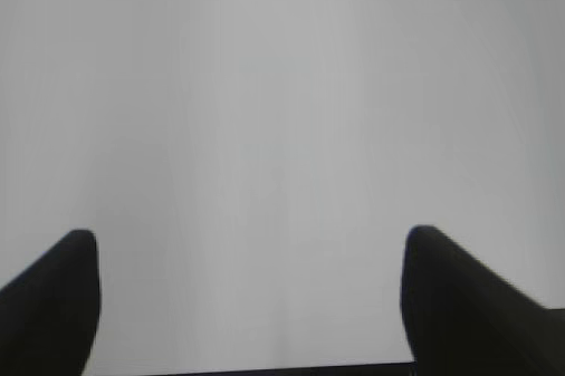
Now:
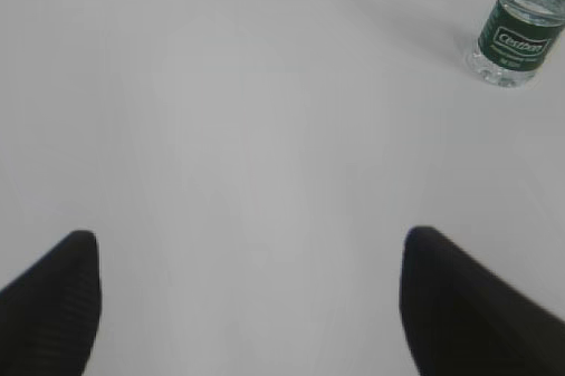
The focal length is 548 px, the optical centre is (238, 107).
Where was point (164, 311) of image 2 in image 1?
[210, 206]
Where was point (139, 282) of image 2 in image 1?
[185, 173]
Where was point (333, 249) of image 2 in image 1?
[394, 157]
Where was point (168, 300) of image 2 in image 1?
[214, 195]
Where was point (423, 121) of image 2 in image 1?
[527, 7]
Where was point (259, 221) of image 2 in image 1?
[317, 117]
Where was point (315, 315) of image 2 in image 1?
[365, 227]
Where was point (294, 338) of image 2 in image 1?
[340, 249]
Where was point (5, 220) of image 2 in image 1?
[45, 88]
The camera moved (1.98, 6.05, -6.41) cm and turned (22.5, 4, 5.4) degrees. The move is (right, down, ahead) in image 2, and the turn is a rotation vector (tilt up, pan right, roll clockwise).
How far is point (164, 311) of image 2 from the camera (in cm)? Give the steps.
Match in image 1: (210, 206)
Lens distortion: small
Corrected for the turn = (210, 206) rotated by (-22.5, -4, -5.4) degrees = (185, 465)
Shift in y = 465 - 311 = 154 px
Pixels from centre = 465 - 107 = 358 px
Depth = (focal length × move down - pixels from centre × move ahead) / shift = (548 × 6.05 - 358 × (-6.41)) / 154 = (3315.4 - (-2294.78)) / 154 = 5610.18 / 154 = 36.4 cm
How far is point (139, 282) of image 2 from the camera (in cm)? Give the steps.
Match in image 1: (185, 173)
Lens distortion: small
Corrected for the turn = (185, 173) rotated by (-22.5, -4, -5.4) degrees = (154, 425)
Shift in y = 425 - 282 = 143 px
Pixels from centre = 425 - 107 = 318 px
Depth = (focal length × move down - pixels from centre × move ahead) / shift = (548 × 6.05 - 318 × (-6.41)) / 143 = (3315.4 - (-2038.38)) / 143 = 5353.78 / 143 = 37.4 cm
